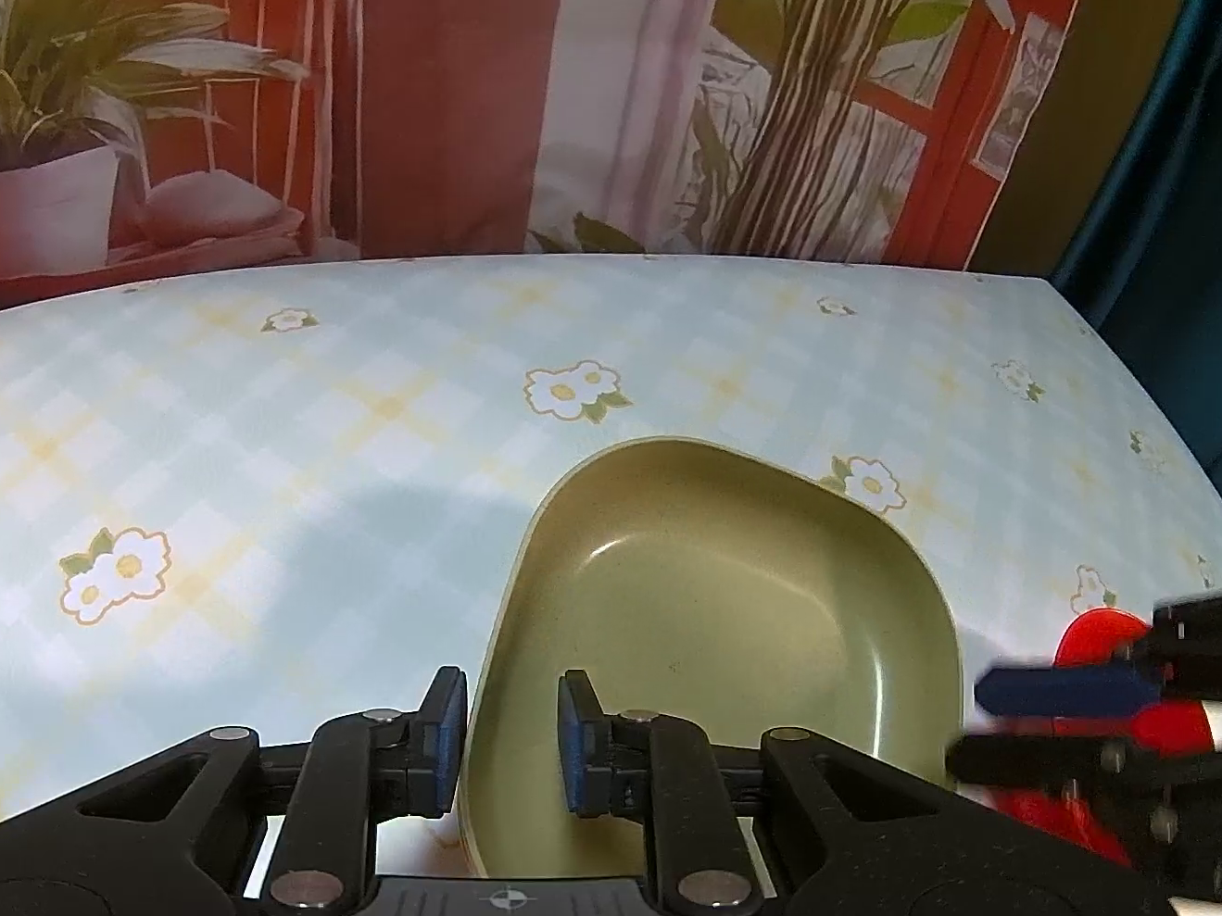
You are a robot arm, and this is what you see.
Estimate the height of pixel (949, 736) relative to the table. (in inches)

1.6 in.

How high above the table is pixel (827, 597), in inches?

1.3 in.

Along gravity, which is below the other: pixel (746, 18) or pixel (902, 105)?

Pixel (902, 105).

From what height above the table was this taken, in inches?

7.9 in.

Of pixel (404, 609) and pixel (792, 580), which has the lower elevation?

Pixel (404, 609).

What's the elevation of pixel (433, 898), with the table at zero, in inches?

5.1 in.

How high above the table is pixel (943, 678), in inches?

1.8 in.

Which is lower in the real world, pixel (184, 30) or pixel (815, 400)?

Pixel (815, 400).

